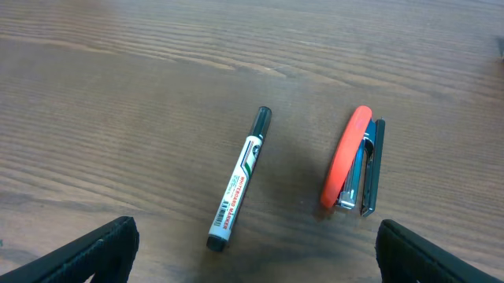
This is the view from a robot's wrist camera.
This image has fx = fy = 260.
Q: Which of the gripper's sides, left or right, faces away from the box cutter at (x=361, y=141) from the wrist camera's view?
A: Left.
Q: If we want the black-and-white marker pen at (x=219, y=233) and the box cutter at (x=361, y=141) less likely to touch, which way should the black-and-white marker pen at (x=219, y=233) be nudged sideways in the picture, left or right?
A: Left.
